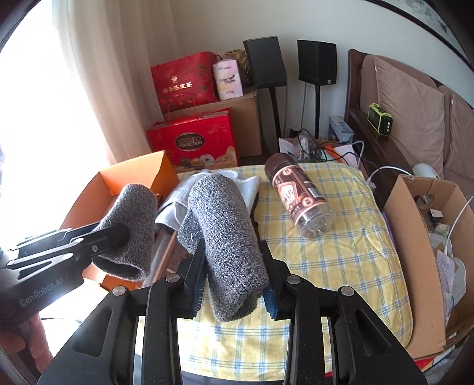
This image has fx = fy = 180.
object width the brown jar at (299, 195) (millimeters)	59
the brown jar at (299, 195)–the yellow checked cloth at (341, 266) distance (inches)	4.9
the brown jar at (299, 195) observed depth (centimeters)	25.3
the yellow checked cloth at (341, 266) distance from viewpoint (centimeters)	21.5
